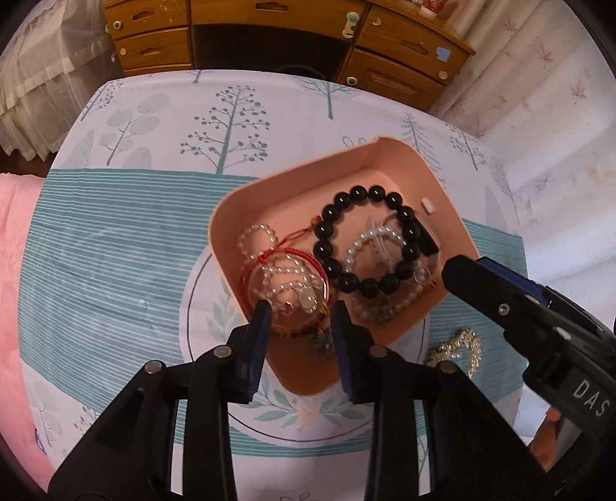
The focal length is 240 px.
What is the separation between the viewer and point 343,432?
0.471 ft

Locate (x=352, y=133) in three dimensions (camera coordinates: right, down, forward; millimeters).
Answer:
(53, -114, 227)

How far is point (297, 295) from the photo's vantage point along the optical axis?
16.7 cm

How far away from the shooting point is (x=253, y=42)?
51.6 centimetres

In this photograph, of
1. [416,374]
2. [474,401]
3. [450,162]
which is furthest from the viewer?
[450,162]

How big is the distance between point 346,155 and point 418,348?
17.2 cm

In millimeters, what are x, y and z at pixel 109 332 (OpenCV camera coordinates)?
(-154, 73, 132)

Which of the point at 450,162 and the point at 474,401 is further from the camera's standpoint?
the point at 450,162

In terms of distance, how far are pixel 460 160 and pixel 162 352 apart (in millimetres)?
391

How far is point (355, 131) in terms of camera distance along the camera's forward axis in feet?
0.751

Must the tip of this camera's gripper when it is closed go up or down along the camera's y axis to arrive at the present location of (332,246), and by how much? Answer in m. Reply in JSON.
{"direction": "up", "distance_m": 0.032}

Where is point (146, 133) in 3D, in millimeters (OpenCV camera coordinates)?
(-160, -111, 186)

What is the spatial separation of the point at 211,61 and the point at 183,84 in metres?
0.597

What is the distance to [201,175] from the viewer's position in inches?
7.23

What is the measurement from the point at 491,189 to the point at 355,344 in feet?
1.083

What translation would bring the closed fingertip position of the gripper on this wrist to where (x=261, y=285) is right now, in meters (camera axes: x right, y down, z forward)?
(-0.028, -0.004, 0.031)

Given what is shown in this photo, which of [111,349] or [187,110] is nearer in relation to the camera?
[111,349]

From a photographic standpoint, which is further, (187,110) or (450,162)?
(450,162)

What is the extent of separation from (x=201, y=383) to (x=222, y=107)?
0.798ft

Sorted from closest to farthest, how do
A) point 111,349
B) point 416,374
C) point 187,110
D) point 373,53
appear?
1. point 416,374
2. point 111,349
3. point 187,110
4. point 373,53

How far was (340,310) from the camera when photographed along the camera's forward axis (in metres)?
0.107

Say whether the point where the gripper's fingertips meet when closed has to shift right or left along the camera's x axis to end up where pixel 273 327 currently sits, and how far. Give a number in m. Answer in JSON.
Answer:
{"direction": "left", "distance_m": 0.019}

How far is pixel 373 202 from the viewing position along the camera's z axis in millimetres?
200

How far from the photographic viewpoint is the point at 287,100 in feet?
0.741

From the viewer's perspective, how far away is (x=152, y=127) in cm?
18.9

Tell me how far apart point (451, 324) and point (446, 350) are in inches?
1.13

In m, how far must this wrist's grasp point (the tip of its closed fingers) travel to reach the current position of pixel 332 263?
0.045
